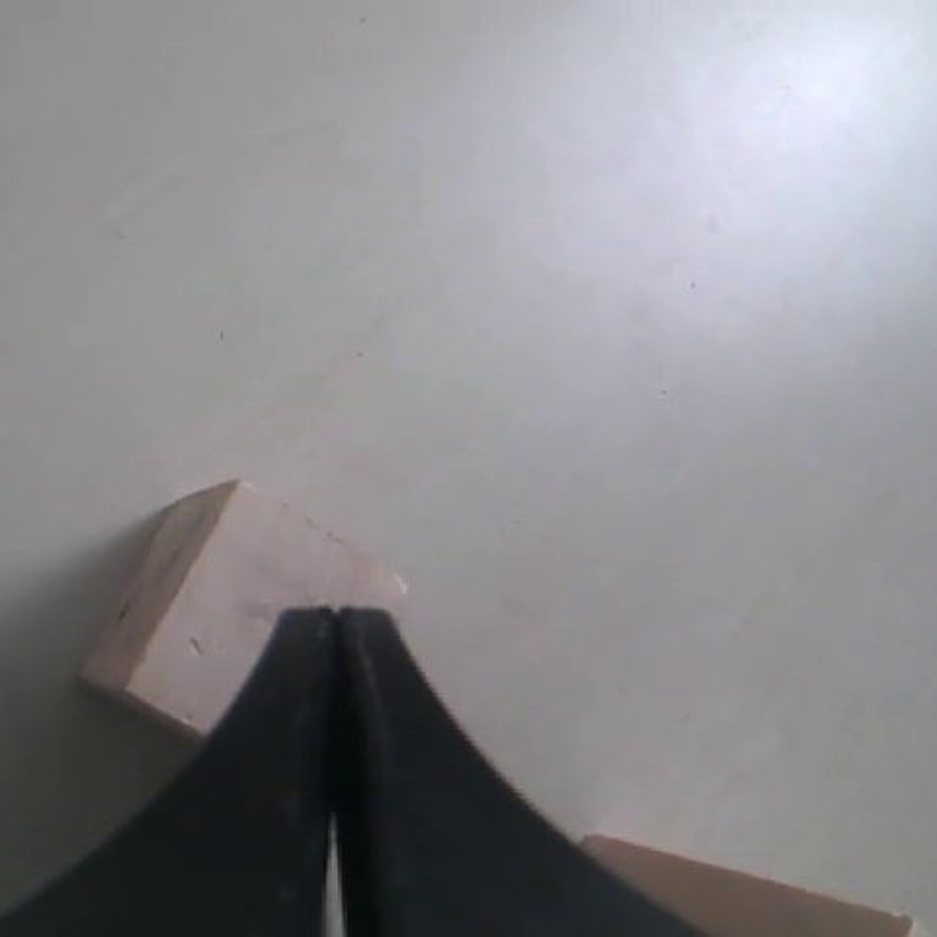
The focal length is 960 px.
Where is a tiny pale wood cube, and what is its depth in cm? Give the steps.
Position in the image: (227, 594)
Endpoints: (190, 733), (305, 513)
Apparent size = sqrt((305 - 190)**2 + (733 - 513)**2) = 248 px
Actual size ~ 4.3 cm
Distance = focal length * actual size / apparent size = 960 * 4.3 / 248 = 16.6 cm
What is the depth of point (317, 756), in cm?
8.5
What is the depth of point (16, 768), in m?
0.179
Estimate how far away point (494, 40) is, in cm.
27.6
